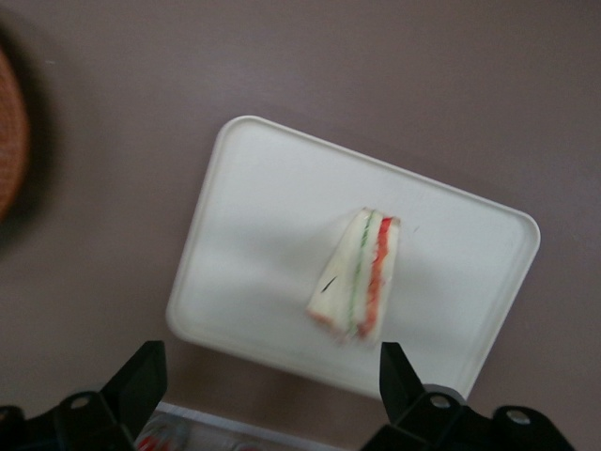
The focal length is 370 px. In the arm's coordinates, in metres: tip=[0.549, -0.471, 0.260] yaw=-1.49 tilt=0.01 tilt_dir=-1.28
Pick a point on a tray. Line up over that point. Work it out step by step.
Tray: pixel (253, 235)
Spot straight below the gripper: (288, 240)
Error right in the picture ~ -0.040 m
Error up in the picture ~ 0.006 m
Picture right, in the arm's axes = (cos(yaw), sin(yaw)) = (cos(-1.49), sin(-1.49)) = (0.081, -0.997)
Picture up, in the arm's axes = (-sin(yaw), cos(yaw)) = (0.997, 0.081)
Move = error right * picture right + error up * picture up = -0.040 * (0.081, -0.997) + 0.006 * (0.997, 0.081) = (0.003, 0.040) m
Target = tip + move = (0.549, -0.471) + (0.003, 0.040) = (0.552, -0.431) m
Distance to move = sqrt(0.003**2 + 0.040**2) = 0.040 m
Lined up before moving (within 0.02 m)? 0.040 >= 0.02, so no
